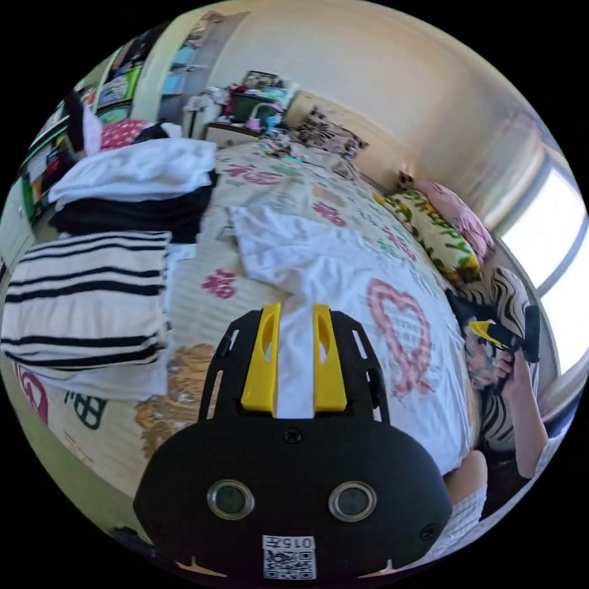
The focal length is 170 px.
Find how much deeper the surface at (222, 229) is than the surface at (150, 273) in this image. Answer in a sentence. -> I'd say 16.1 centimeters.
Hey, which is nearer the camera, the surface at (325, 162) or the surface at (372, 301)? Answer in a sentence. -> That would be the surface at (372, 301).
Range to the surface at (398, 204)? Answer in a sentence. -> The camera is 115.8 centimeters from the surface at (398, 204).
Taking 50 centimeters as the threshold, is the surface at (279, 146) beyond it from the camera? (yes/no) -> Yes
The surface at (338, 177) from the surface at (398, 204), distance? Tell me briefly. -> Looks like 55.4 centimeters.
